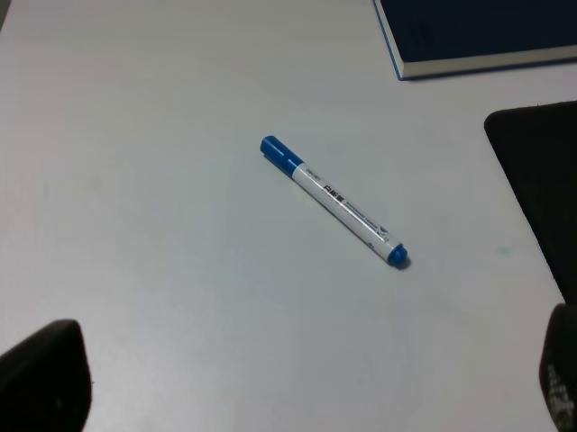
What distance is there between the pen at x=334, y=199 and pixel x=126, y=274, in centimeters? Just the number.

15.0

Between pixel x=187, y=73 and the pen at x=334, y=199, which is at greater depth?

pixel x=187, y=73

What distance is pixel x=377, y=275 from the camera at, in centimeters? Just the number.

37.0

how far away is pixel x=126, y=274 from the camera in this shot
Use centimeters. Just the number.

36.5

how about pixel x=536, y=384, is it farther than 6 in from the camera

Yes

